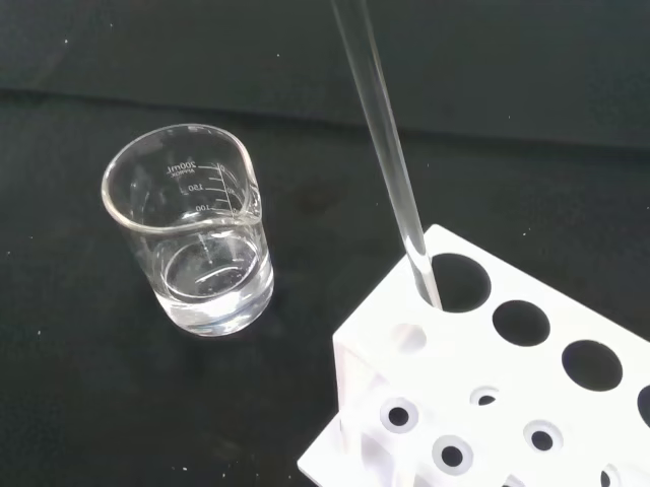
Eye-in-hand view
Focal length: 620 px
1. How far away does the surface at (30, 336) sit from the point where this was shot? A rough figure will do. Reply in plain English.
The range from the camera to the surface at (30, 336) is 35 centimeters.
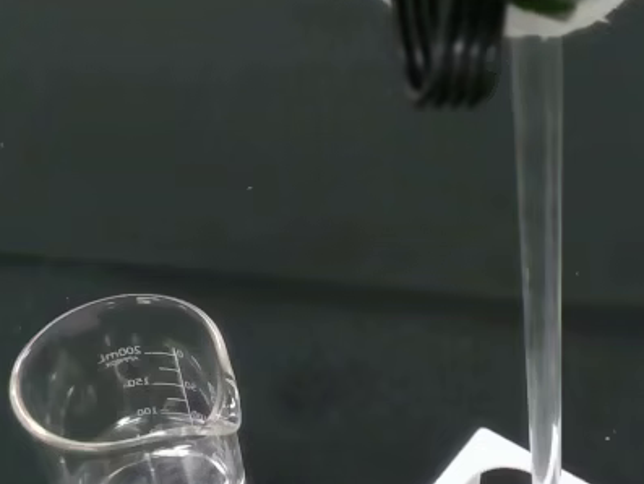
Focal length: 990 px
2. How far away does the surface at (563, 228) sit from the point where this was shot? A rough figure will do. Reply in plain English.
The range from the camera to the surface at (563, 228) is 51 centimeters.
